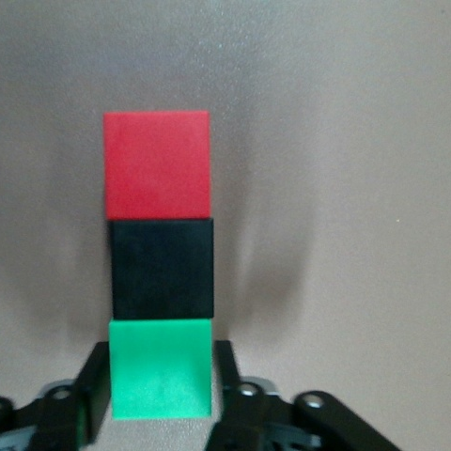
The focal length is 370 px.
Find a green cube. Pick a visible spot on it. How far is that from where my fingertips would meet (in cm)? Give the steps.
Where the fingertips would meet: pixel (163, 359), depth ≈ 16.4 cm
Green cube: pixel (161, 357), depth ≈ 12.2 cm
Ahead = object depth - fingertip depth = 12.2 - 16.4 = -4.2 cm
Right of the fingertips ≈ 0.2 cm
Down from the fingertips ≈ -1.6 cm
Distance = √(ahead² + right² + down²) = √((-4.2)² + 0.2² + (-1.6)²) = 4.5 cm
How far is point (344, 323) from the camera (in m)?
0.164
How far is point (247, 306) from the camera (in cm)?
16.1
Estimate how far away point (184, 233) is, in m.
0.119
